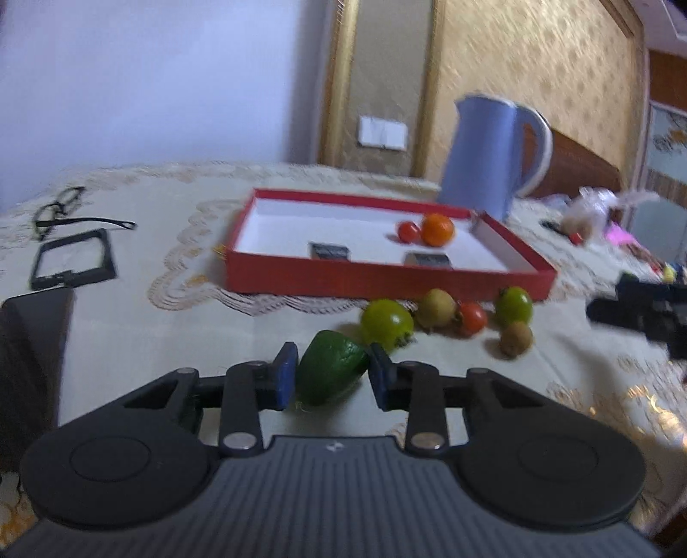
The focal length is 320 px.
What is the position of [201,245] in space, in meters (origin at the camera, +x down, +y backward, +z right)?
(-0.026, -0.301, -0.133)

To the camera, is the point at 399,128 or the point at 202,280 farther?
the point at 399,128

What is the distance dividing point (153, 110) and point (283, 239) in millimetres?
816

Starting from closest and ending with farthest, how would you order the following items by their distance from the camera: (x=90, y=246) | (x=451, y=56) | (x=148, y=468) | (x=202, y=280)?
1. (x=148, y=468)
2. (x=202, y=280)
3. (x=90, y=246)
4. (x=451, y=56)

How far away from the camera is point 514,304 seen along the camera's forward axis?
0.224 metres

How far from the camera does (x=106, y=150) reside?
2.522 feet

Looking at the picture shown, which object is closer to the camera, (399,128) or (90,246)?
(90,246)

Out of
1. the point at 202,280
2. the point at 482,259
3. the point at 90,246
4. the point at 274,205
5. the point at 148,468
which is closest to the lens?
the point at 148,468

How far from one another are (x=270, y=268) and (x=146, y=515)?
0.653ft

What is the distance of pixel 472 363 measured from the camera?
19.5 cm

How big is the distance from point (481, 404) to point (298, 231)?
0.306 metres

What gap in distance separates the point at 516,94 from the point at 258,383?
160.7 cm

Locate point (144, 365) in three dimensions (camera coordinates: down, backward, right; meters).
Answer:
(0.054, -0.157, -0.110)

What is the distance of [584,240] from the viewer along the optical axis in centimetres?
52.4

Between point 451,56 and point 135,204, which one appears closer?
point 135,204

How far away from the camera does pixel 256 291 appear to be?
237 mm

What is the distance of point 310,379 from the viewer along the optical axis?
0.135 metres

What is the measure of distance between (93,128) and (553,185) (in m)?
2.012

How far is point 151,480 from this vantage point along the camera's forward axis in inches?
1.66

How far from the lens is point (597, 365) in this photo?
7.61 inches

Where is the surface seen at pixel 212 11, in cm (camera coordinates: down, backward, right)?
(-80.4, -68.9, -37.6)

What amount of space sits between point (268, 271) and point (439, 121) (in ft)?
3.656

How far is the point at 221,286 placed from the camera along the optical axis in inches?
9.43
